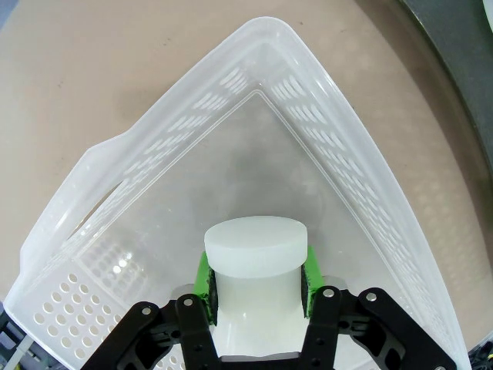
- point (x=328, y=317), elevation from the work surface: 8.6 cm.
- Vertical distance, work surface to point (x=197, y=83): 7.6 cm.
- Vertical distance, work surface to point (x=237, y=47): 7.7 cm.
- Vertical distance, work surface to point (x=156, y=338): 8.6 cm.
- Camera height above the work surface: 15.7 cm.
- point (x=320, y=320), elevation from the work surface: 8.8 cm.
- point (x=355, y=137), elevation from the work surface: 7.4 cm.
